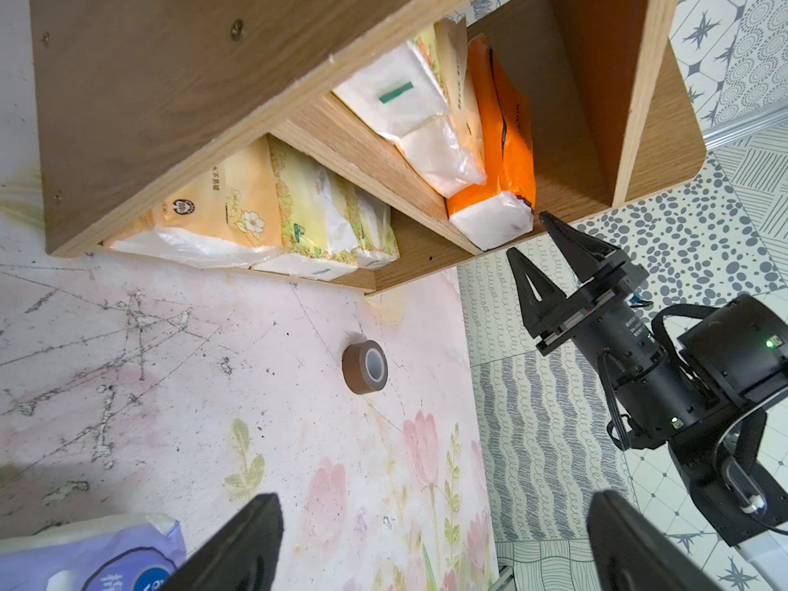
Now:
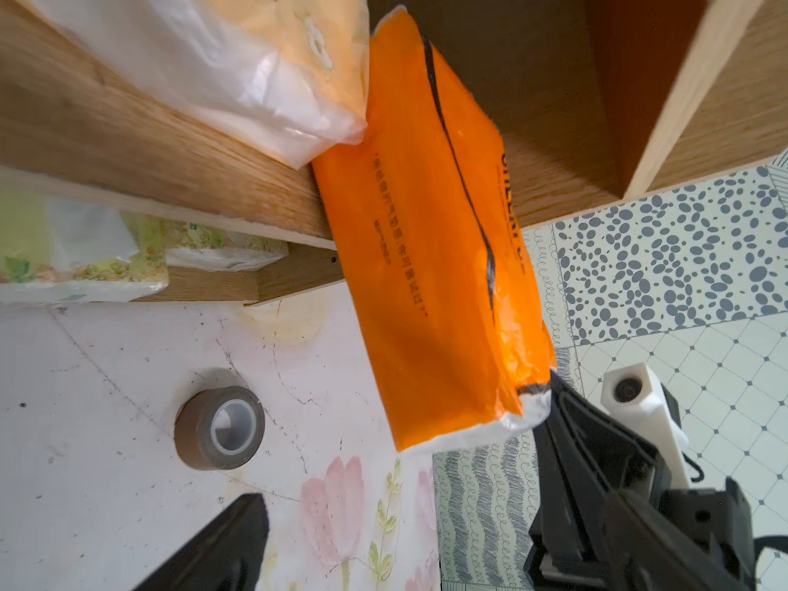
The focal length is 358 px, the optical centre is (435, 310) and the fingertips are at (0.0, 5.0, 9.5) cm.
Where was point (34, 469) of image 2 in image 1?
[294, 369]
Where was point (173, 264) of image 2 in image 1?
[357, 257]
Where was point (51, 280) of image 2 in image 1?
[327, 258]
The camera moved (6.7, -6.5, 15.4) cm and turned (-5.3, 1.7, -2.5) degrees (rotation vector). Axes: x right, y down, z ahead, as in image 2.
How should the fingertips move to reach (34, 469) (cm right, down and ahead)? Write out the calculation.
In image 1: (294, 369)
Lens distortion: small
Corrected for the turn = (294, 369) rotated by (5.3, -1.7, 2.5) degrees = (281, 329)
Disparity in x = 281 − 34 = 247 px
Pixels from centre = 281 − 435 = -154 px
Depth = (focal length × move right − pixels from centre × move ahead) / disparity = (358 × 6.7 − (-154) × 15.4) / 247 = (2398.6 − (-2371.6)) / 247 = 4770.2 / 247 = 19.3 cm
Right of the camera ≈ -21.7 cm
Down from the camera ≈ 8.1 cm
Offset = (right, down, depth) − fingertips = (-21.7, 8.1, 19.3) − (0.0, 5.0, 9.5) = (-21.7, 3.1, 9.8) cm
Between the fingers? no
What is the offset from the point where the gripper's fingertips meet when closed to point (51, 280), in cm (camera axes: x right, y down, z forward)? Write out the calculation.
In image 1: (327, 258)
Lens distortion: small
Corrected for the turn = (327, 258) rotated by (5.3, -1.7, 2.5) degrees = (316, 218)
Disparity in x = 316 − 51 = 265 px
Pixels from centre = 316 − 435 = -119 px
Depth = (focal length × move right − pixels from centre × move ahead) / disparity = (358 × 6.7 − (-119) × 15.4) / 265 = (2398.6 − (-1832.6)) / 265 = 4231.2 / 265 = 16.0 cm
Right of the camera = (x − centre x) × depth / focal length = (51 − 435) × 16.0 / 358 = -17.2 cm
Down from the camera = (y − centre y) × depth / focal length = (280 − 310) × 16.0 / 358 = -1.3 cm
Offset = (right, down, depth) − fingertips = (-17.2, -1.3, 16.0) − (0.0, 5.0, 9.5) = (-17.2, -6.3, 6.5) cm
Between the fingers? no
